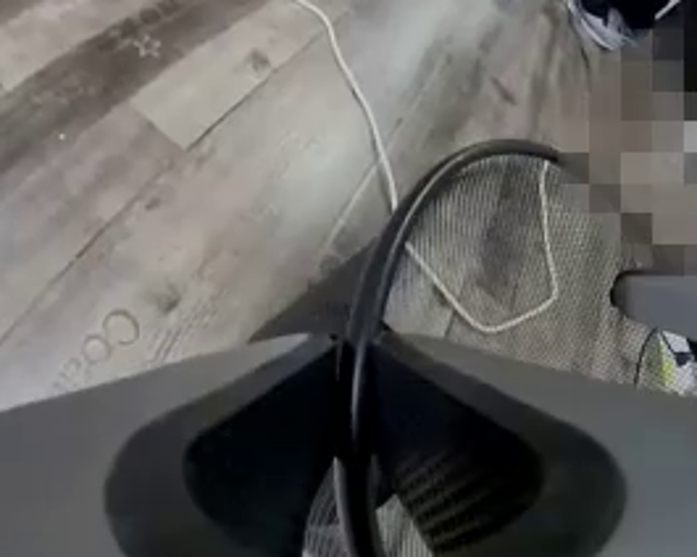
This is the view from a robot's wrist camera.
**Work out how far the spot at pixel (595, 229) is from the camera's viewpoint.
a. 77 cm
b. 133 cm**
a

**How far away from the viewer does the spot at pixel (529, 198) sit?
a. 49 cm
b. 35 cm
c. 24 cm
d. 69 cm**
d

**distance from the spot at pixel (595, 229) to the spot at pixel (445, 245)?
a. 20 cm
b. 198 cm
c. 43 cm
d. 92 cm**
c

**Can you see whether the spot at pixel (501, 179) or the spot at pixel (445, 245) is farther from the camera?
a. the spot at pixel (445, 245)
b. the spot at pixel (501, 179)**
b

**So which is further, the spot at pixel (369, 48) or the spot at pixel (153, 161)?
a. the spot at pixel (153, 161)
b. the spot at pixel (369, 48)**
b

